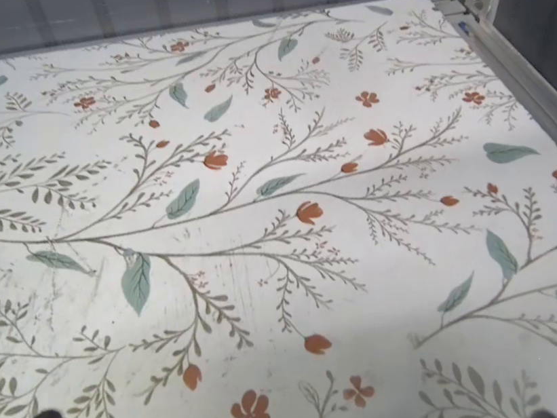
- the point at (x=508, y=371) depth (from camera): 0.197 m
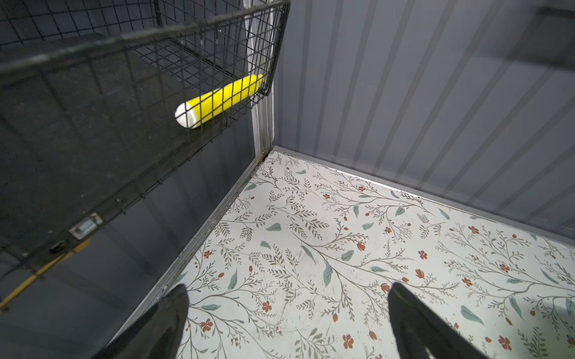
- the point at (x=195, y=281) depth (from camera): 0.338 m
